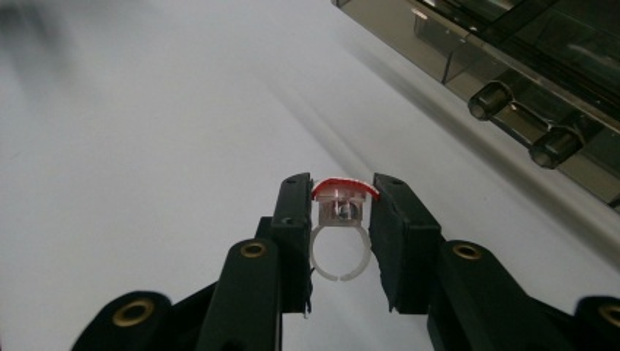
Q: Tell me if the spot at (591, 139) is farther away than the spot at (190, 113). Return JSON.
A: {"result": false}
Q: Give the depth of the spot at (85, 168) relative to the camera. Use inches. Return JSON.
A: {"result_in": 8.7}
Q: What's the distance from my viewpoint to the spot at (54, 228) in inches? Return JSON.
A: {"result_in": 7.9}
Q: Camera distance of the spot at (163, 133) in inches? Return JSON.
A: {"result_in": 9.0}
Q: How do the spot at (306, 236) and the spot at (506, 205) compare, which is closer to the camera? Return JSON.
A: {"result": "spot at (306, 236)"}
